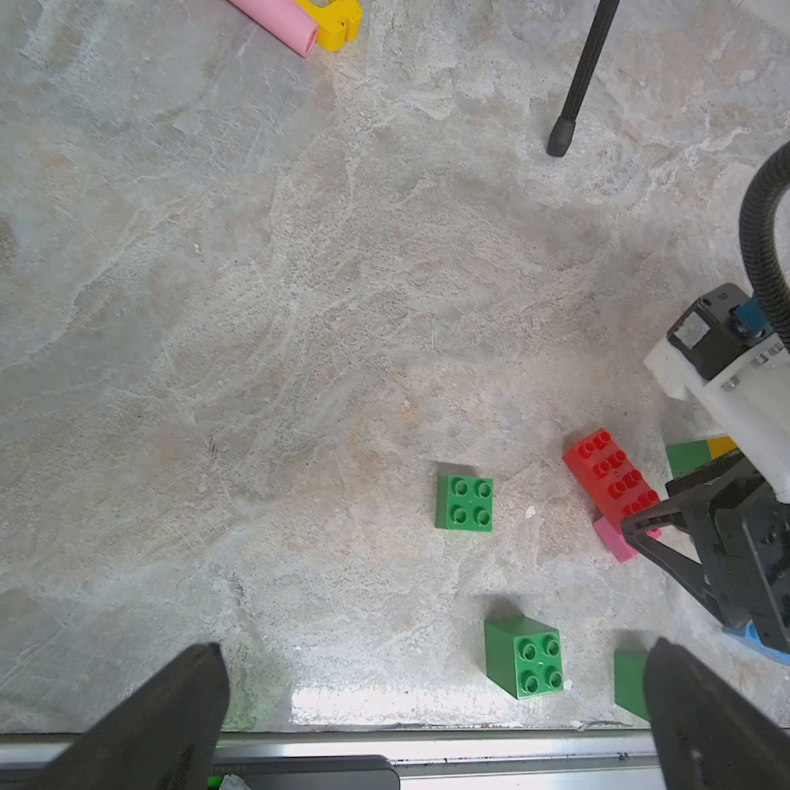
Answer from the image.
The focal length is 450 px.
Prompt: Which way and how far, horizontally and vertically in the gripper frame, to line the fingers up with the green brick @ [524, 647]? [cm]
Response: right: 5.3 cm, down: 15.0 cm

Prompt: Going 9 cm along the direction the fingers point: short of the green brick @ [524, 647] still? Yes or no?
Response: yes

